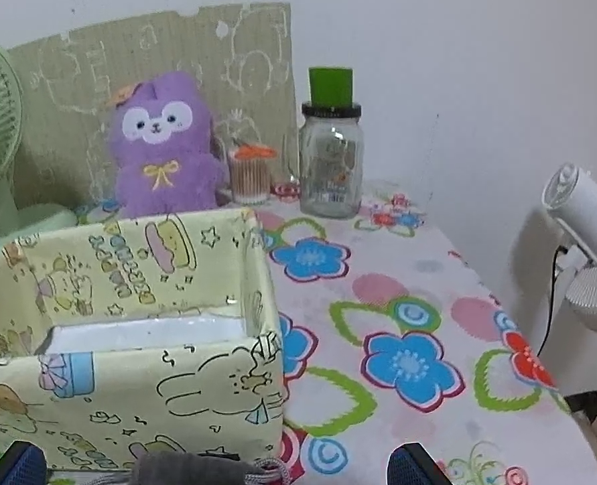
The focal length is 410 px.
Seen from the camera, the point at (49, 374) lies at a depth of 15.0 centimetres.
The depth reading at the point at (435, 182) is 67.3 centimetres.
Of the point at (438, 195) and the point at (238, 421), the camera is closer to the point at (238, 421).
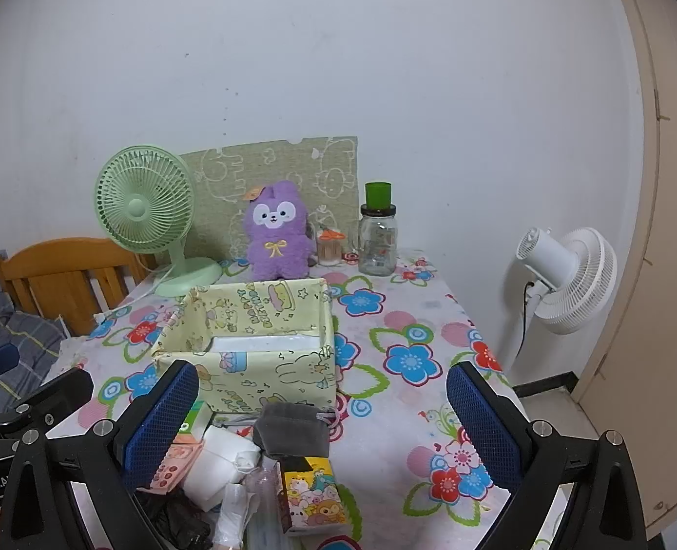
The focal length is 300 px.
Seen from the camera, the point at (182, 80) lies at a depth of 53.1 centimetres.
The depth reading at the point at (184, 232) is 52.4 centimetres.
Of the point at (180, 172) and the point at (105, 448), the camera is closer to the point at (105, 448).
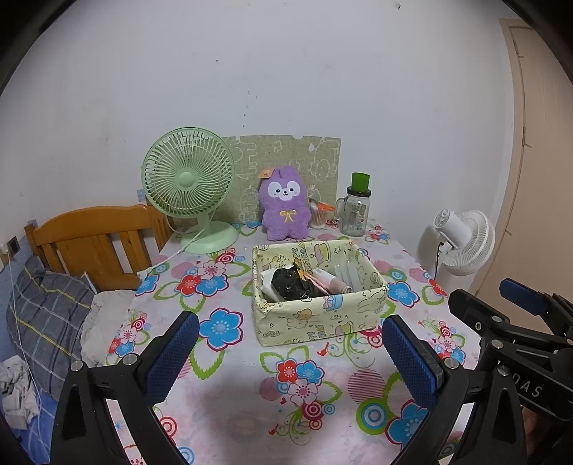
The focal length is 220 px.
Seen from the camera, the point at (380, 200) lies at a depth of 75.1 centimetres.
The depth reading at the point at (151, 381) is 5.8 centimetres.
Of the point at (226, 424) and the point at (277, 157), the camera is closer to the point at (226, 424).
